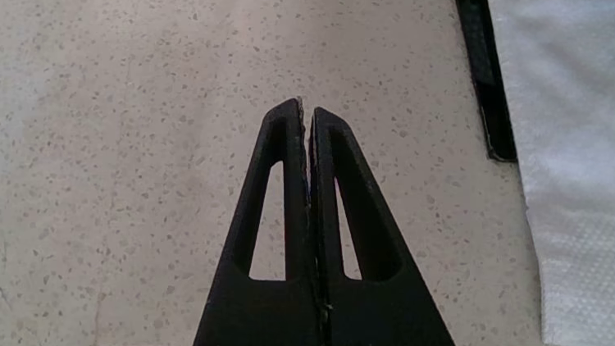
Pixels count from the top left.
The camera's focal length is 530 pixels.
Query: What's the 3D distance the white cloth at (607, 111) to the spot at (449, 106)?
Result: My estimate is 8.9cm.
Query: The spot at (102, 184) and the spot at (592, 257): distance?
Result: I'd say 26.9cm.
Query: What's the distance to the spot at (102, 184) from the camera position?
Result: Estimated at 29.1cm.
Query: Camera distance of the white cloth at (607, 111)?
Result: Approximately 32.9cm.
Query: Distance between the spot at (228, 120) and the spot at (511, 157) please
Result: Looks like 16.5cm.
Query: What is the distance between the camera and the spot at (430, 128)?
Result: Its depth is about 32.2cm.
